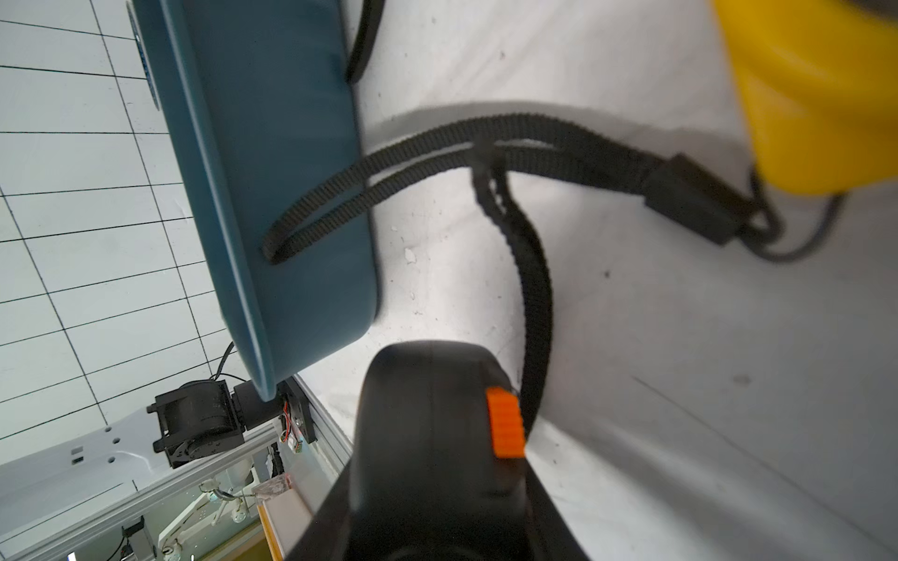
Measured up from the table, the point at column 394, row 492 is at 0.06 meters.
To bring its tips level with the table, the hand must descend 0.03 meters.
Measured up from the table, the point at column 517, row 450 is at 0.04 meters.
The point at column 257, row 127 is 0.05 meters above the table.
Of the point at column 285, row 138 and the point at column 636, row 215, the point at column 285, row 138 is higher.
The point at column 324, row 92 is 0.02 meters above the table.
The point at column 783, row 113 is 0.02 meters above the table.
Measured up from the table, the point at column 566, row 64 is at 0.00 meters.
